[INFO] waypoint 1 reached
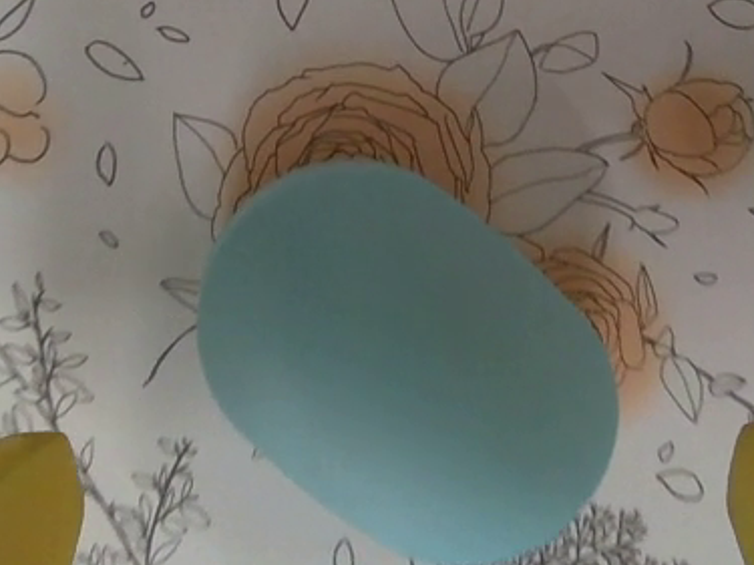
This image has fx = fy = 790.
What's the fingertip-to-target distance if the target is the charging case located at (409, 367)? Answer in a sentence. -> The separation between the fingertips and the charging case located at (409, 367) measures 0.5in.
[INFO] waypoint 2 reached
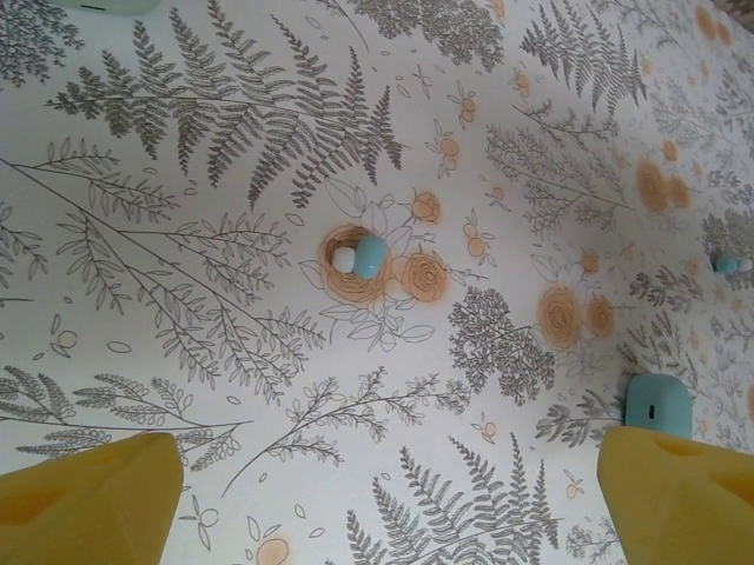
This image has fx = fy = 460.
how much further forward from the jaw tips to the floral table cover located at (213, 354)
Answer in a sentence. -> The axial distance from the jaws to the floral table cover located at (213, 354) is 3.3in.
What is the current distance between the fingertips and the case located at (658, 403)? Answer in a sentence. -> The case located at (658, 403) is located 10.5in from the end effector's fingertips.
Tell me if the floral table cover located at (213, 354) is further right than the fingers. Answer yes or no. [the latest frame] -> no
